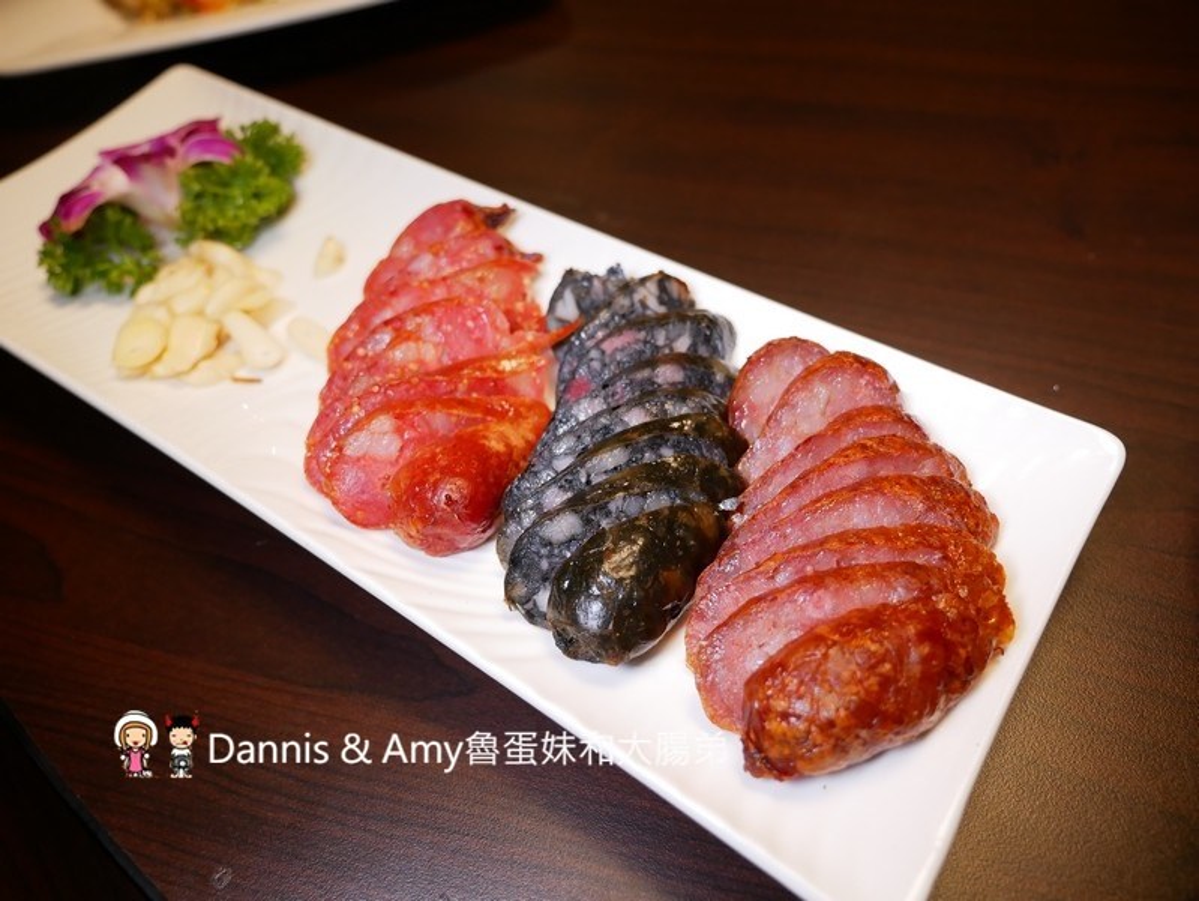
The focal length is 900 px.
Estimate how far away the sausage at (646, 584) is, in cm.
19.3
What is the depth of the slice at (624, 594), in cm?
19.3
